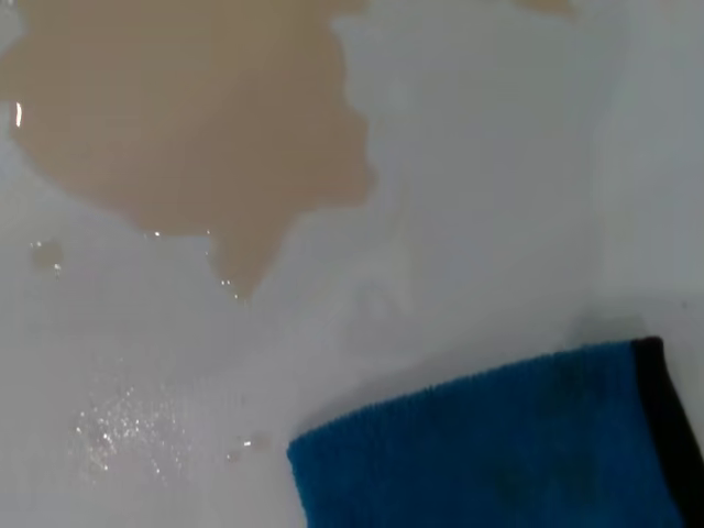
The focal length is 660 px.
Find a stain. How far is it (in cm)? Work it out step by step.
Pixel: (187, 111)
Edges: (22, 149), (366, 149)
Size in the image = 366 - 22 = 344 px
Real size ≈ 11.9 cm
Depth = focal length * real size / size in the image = 660 * 11.9 / 344 = 22.8 cm
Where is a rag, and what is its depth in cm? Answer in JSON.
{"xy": [495, 446], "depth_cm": 21.6}
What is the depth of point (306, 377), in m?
0.221
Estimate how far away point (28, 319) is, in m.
0.224
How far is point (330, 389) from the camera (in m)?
0.220
